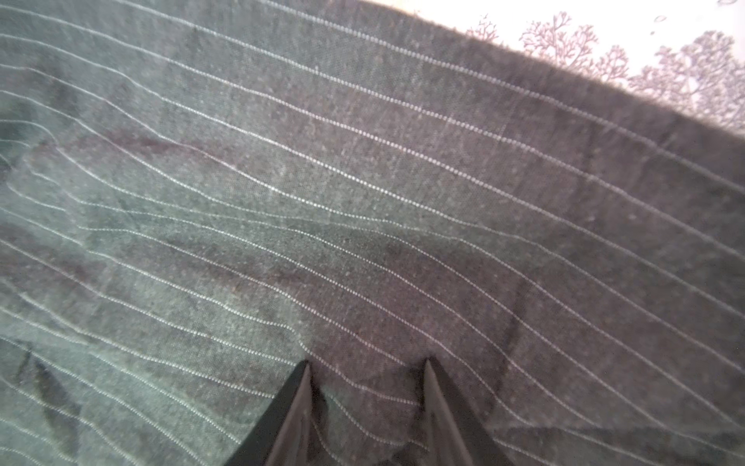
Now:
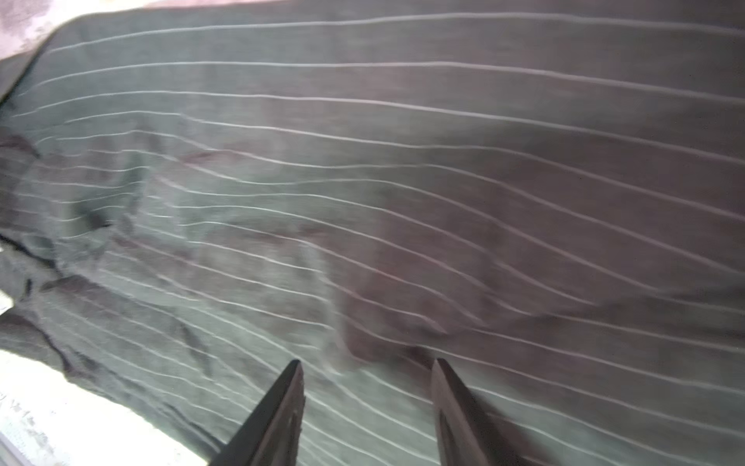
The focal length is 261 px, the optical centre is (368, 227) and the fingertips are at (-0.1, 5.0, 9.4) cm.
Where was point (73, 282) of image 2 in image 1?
out of view
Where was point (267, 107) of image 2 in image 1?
[272, 114]
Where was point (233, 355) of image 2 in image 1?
[123, 425]
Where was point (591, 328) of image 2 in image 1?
[587, 446]
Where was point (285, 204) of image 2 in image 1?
[258, 235]
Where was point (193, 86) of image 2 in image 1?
[159, 46]
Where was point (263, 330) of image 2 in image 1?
[203, 404]
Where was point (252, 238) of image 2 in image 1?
[199, 270]
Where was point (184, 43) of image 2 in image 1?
out of view
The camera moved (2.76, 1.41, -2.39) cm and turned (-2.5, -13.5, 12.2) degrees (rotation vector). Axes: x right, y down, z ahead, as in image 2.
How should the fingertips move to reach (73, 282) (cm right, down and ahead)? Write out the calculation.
Same point in image 1: out of view, so can't triangulate
Depth ≈ 20.2 cm
Right of the camera ≈ -22.9 cm
Down from the camera ≈ 4.0 cm
Offset = (right, down, depth) − fingertips = (-22.9, 4.0, 20.2) − (-0.1, 5.0, 9.4) = (-22.8, -1.0, 10.8) cm
Between the fingers? no
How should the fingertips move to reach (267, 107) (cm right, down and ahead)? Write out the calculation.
Same point in image 1: (272, 114)
Lens distortion: small
Without the rotation = (272, 114) rotated by (2.5, 13.5, -12.2) degrees = (315, 124)
Shift in x = 315 − 267 = 48 px
Pixels from centre = 315 − 368 = -53 px
Depth = (focal length × move right − pixels from centre × move ahead) / shift = (261 × 2.76 − (-53) × (-2.39)) / 48 = (720.36 − 126.67) / 48 = 593.69 / 48 = 12.4 cm
Right of the camera ≈ -4.8 cm
Down from the camera ≈ -5.3 cm
Offset = (right, down, depth) − fingertips = (-4.8, -5.3, 12.4) − (-0.1, 5.0, 9.4) = (-4.7, -10.3, 3.0) cm
Between the fingers? no
